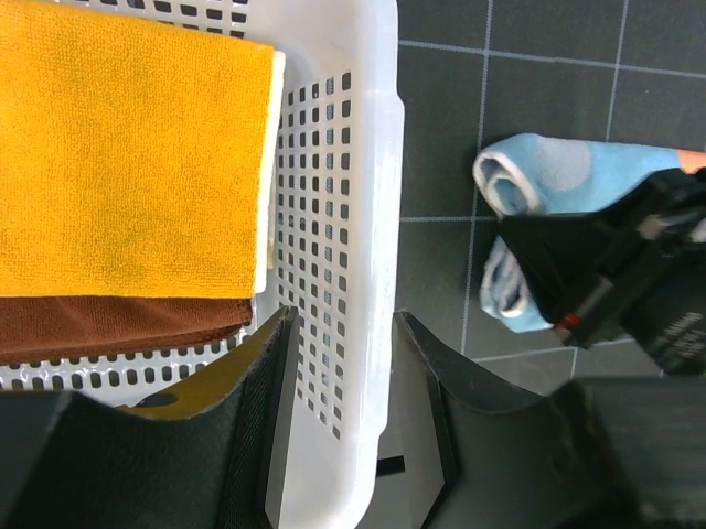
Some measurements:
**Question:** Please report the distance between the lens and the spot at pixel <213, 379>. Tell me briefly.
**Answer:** The camera sees the spot at pixel <213, 379> at a depth of 8.5 cm.

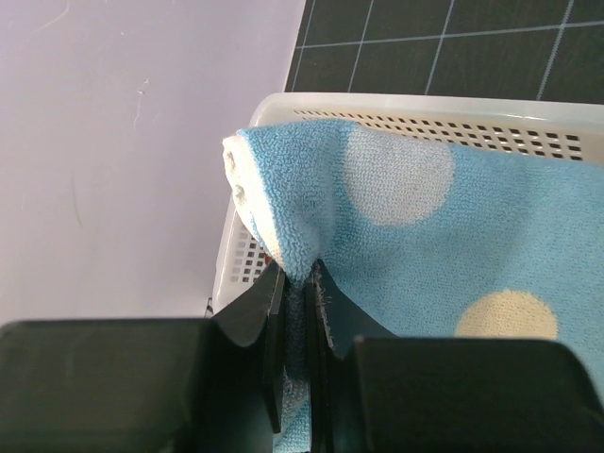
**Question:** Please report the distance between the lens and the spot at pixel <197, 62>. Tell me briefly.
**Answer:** The camera sees the spot at pixel <197, 62> at a depth of 49.5 cm.

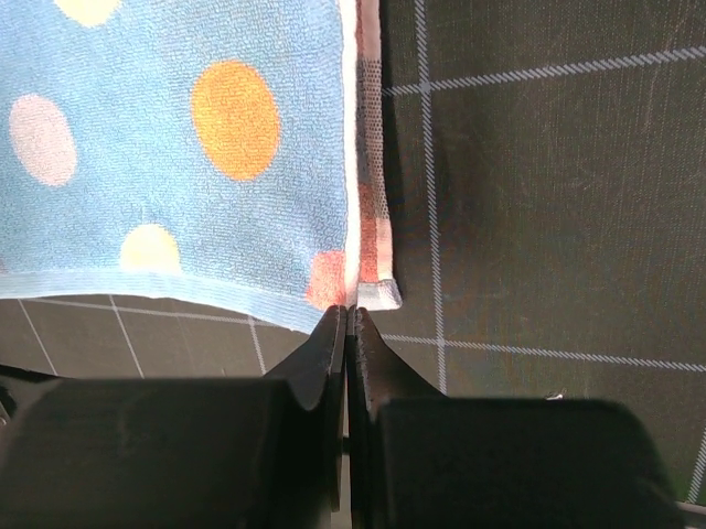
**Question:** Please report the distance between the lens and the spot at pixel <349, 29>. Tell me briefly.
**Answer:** The camera sees the spot at pixel <349, 29> at a depth of 14.6 cm.

